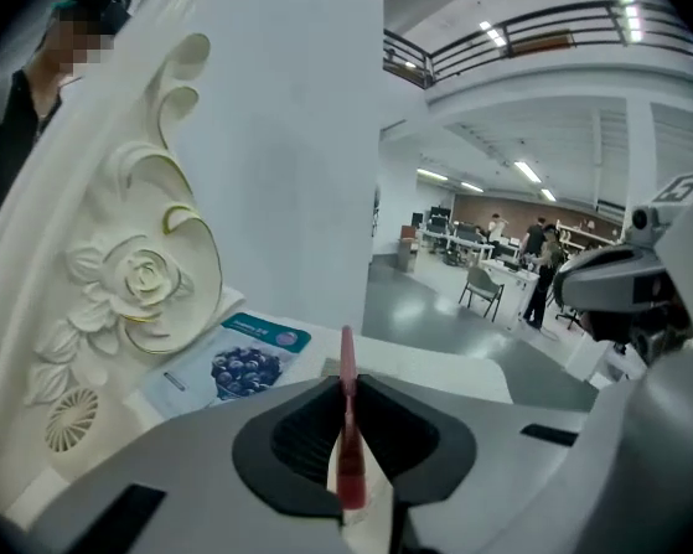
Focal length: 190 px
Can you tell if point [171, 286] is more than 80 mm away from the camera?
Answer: Yes.
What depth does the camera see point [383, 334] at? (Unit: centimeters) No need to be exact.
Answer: 175 cm.
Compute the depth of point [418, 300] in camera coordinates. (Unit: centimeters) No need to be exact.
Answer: Looks like 245 cm.
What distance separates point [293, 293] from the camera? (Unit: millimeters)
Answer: About 514 mm.
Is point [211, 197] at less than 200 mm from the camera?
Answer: No.
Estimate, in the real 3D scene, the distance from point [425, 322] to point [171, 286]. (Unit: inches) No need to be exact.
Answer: Roughly 86 in.
